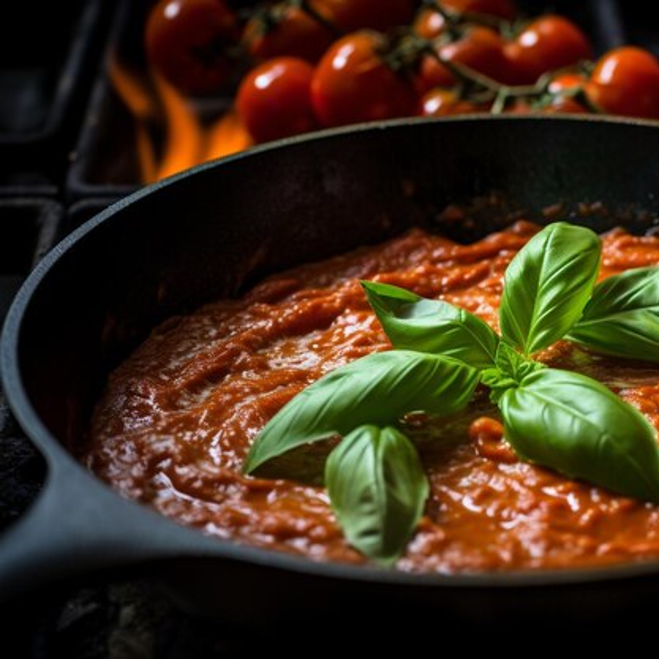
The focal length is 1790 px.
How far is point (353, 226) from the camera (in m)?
0.564
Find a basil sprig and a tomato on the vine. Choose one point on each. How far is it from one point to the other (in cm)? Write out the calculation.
Basil sprig: pixel (515, 380), depth ≈ 46.1 cm
Tomato on the vine: pixel (359, 84), depth ≈ 64.5 cm
Difference in the image plane ≈ 11.5 cm
Depth difference = 64.5 − 46.1 = 18.4 cm
Total distance = √(difference in the image plane² + depth difference²) = √(11.5² + 18.4²) = 21.7 cm
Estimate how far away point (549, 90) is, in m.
0.633
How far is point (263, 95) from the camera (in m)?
0.662
